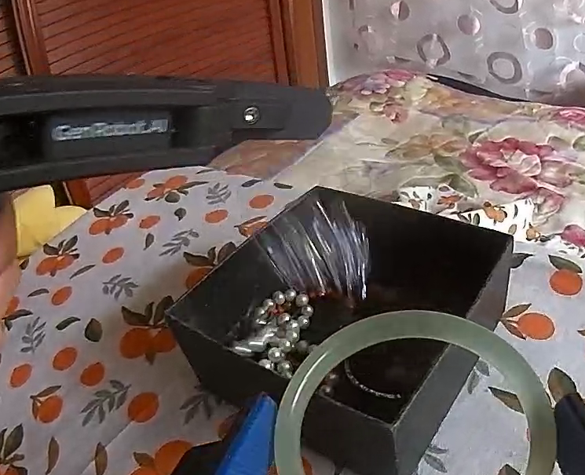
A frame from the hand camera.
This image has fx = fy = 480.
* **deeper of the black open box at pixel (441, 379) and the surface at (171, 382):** The surface at (171, 382)
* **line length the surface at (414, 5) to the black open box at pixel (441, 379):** 83 in
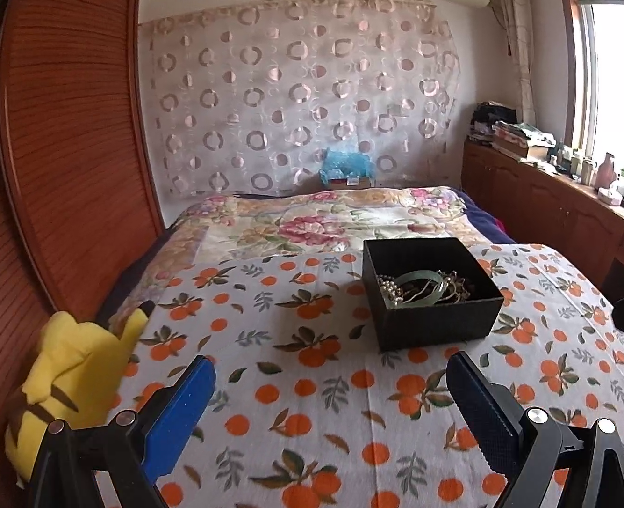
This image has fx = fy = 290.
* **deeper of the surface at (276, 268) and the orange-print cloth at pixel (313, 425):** The surface at (276, 268)
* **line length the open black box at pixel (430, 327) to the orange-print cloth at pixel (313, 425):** 6 in
